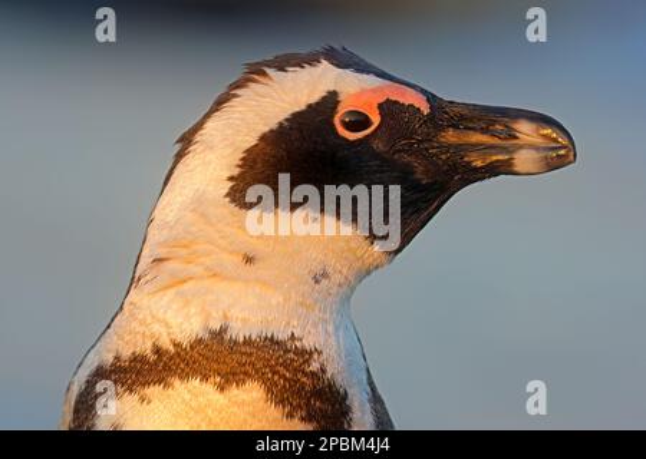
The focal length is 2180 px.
The physical width of the penguin at [284, 287] comes out to 16.8 cm.
The distance between the lens and the penguin at [284, 287] is 78.8 cm.
